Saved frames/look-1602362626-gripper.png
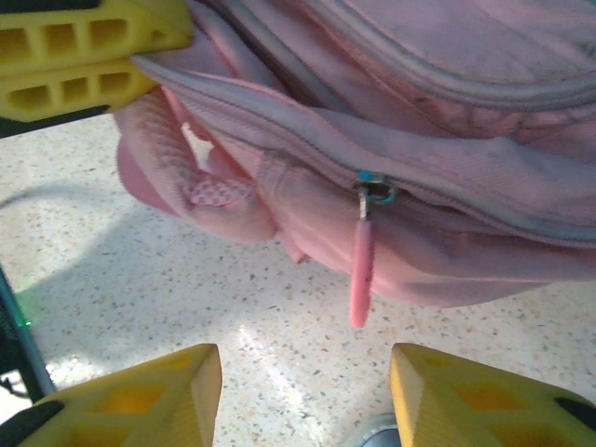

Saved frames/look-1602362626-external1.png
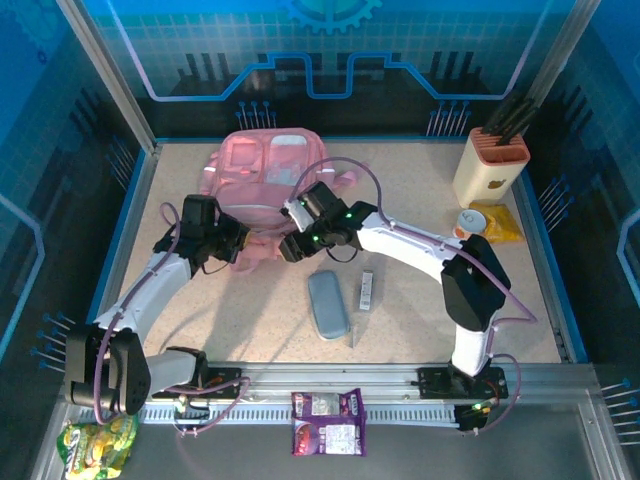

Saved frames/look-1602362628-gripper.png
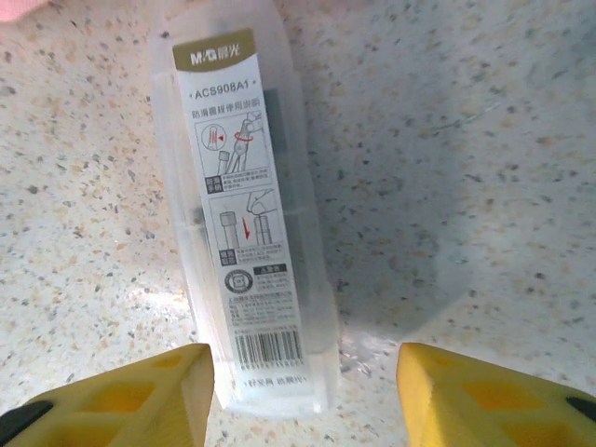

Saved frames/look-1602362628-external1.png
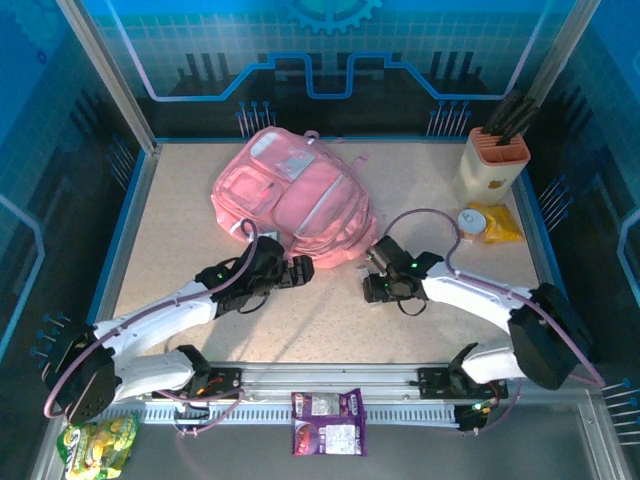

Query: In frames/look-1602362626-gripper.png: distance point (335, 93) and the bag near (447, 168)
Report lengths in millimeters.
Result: around 45 mm
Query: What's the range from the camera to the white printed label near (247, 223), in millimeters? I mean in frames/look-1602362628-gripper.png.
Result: around 108 mm
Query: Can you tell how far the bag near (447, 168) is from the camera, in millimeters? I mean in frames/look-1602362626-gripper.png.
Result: around 97 mm
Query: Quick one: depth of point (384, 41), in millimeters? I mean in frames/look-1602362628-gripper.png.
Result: around 112 mm
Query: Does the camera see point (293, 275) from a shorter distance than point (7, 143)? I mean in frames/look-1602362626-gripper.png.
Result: yes
